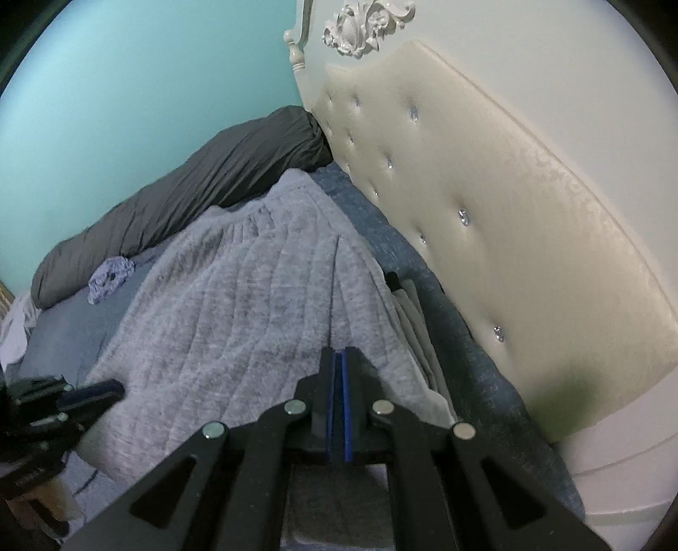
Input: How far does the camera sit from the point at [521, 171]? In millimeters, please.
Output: 143 millimeters
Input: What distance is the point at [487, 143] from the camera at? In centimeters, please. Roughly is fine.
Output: 16 centimeters
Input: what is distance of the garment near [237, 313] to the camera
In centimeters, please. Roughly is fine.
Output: 14 centimeters
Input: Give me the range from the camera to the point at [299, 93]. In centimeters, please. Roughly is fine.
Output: 89 centimeters
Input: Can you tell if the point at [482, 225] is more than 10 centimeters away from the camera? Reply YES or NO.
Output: YES
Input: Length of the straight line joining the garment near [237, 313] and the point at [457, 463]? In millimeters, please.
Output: 131 millimeters
